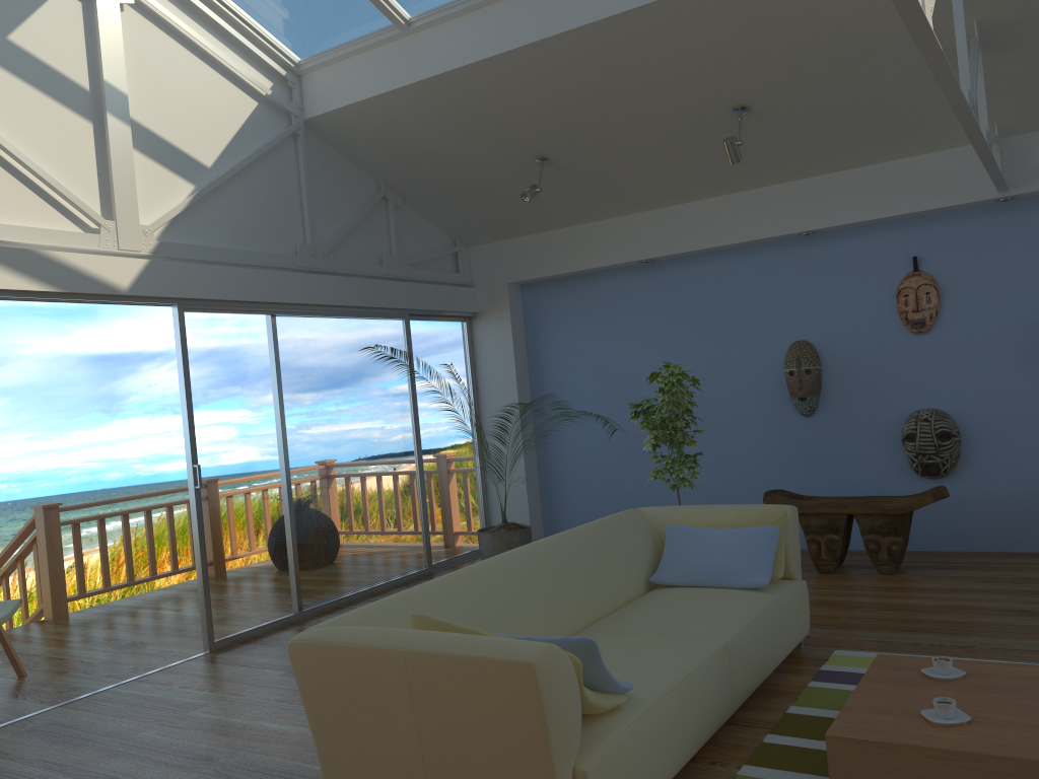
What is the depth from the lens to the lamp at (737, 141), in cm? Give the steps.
Edges: (740, 105), (731, 165)
Actual size parallel to the image plane ~ 36.5 cm
Apparent size = sqrt((740 - 731)**2 + (165 - 105)**2) = 61 px
Focal length ~ 900 px
Distance = focal length * actual size / apparent size = 900 * 36.5 / 61 = 538.5 cm
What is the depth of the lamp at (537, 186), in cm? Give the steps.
Edges: (545, 156), (526, 203)
Actual size parallel to the image plane ~ 34.3 cm
Apparent size = sqrt((545 - 526)**2 + (203 - 156)**2) = 51 px
Distance = focal length * actual size / apparent size = 900 * 34.3 / 51 = 605.3 cm
